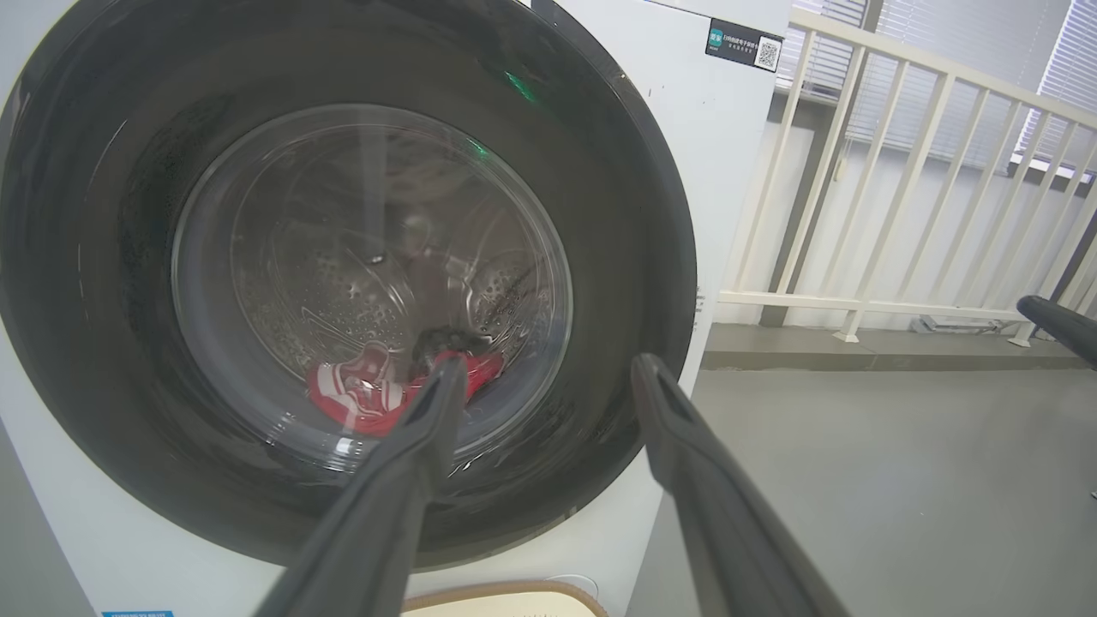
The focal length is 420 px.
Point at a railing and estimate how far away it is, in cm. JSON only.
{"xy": [977, 228], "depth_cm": 164.4}
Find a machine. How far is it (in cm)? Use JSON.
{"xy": [249, 118], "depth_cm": 25.7}
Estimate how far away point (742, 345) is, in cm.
153.7
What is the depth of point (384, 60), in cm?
24.7
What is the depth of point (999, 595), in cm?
70.1
